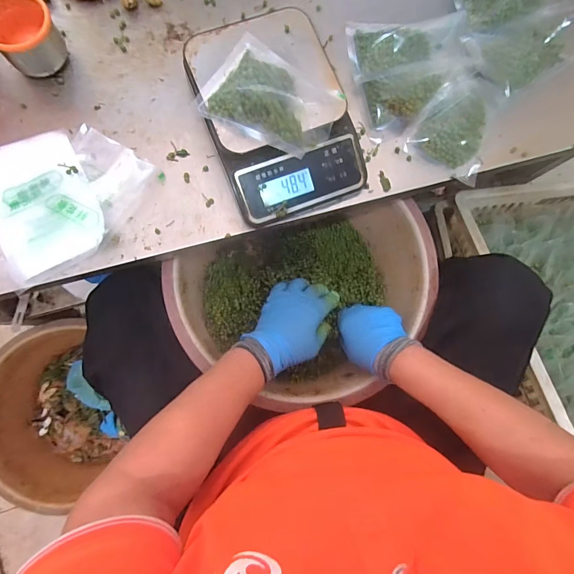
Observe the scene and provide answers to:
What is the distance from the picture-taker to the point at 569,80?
47.7cm

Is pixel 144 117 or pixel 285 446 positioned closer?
pixel 285 446

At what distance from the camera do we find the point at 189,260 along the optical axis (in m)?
0.536

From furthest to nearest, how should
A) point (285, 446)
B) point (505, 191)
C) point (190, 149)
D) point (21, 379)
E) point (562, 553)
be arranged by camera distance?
point (21, 379) → point (505, 191) → point (190, 149) → point (285, 446) → point (562, 553)

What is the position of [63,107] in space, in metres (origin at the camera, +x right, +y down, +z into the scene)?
(-0.261, -0.210, 0.429)

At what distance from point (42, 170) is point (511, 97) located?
1.832 feet

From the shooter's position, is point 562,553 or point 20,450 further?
point 20,450

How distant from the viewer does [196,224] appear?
1.367 ft

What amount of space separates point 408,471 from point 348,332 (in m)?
0.218

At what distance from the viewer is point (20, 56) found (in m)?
0.404

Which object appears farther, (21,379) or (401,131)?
(21,379)

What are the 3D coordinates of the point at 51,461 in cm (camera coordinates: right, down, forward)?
(-49.9, 36.9, 77.6)

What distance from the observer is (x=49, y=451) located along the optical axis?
2.555ft

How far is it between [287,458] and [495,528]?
16.9 centimetres

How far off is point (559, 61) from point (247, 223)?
458 mm

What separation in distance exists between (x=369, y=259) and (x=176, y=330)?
346mm

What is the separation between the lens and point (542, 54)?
0.457m

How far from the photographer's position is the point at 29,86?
42.9 centimetres

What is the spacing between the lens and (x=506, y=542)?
209 millimetres

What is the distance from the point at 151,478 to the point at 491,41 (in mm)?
609

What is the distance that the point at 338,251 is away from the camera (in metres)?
0.642

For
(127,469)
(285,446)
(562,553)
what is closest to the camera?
(562,553)

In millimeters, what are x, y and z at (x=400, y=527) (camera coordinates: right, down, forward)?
(72, 152, 231)
